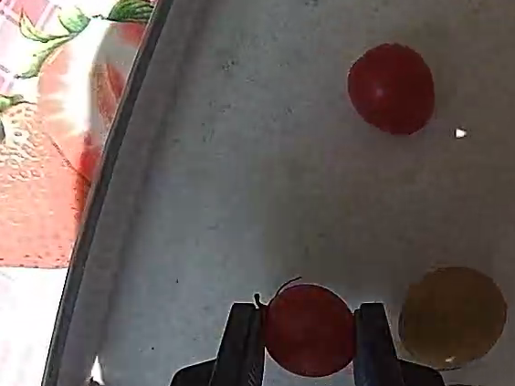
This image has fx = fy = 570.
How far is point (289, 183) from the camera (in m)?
0.152
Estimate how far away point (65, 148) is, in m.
0.149
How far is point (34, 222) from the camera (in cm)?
14.4
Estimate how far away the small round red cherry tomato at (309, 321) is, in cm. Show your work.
Physical size: about 2.0 cm
Opposite edges: (309, 283), (309, 378)
Size in pixels = 378 - 283 = 95 px
Distance = focal length * physical size / size in pixels = 570 * 2.0 / 95 = 12.0 cm
